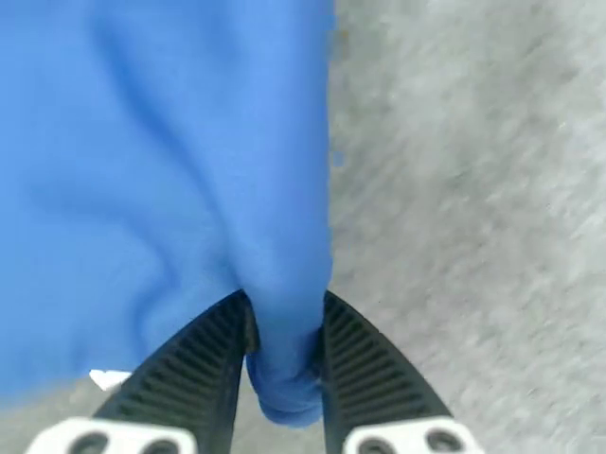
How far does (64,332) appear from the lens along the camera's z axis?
157 mm

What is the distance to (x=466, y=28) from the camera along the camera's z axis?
6.65 inches

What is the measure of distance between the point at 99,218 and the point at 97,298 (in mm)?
29

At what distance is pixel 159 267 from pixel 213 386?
7.1 cm

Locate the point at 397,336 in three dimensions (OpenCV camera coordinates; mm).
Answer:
(45, 52, 198)

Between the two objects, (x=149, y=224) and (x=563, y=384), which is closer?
(x=149, y=224)

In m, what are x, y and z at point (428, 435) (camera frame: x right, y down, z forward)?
(0.022, 0.036, 0.074)

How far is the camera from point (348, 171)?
173mm

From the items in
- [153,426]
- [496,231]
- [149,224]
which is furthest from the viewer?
[496,231]

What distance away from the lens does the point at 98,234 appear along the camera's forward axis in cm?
14.9

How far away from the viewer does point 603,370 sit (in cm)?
23.7

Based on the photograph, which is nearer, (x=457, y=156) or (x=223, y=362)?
(x=223, y=362)

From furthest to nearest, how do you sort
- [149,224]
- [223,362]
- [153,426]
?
[149,224] → [223,362] → [153,426]

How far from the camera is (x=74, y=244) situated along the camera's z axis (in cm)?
15.0

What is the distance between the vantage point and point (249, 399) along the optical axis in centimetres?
18.6

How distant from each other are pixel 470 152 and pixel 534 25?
0.056 m

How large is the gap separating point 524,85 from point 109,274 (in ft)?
0.593

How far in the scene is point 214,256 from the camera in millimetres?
150

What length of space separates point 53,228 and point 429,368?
172 millimetres

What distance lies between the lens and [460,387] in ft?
0.701

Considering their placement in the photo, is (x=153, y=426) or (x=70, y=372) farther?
(x=70, y=372)

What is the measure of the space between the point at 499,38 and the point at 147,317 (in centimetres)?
17.4

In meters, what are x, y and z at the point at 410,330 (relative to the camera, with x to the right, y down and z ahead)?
(0.051, 0.049, 0.198)
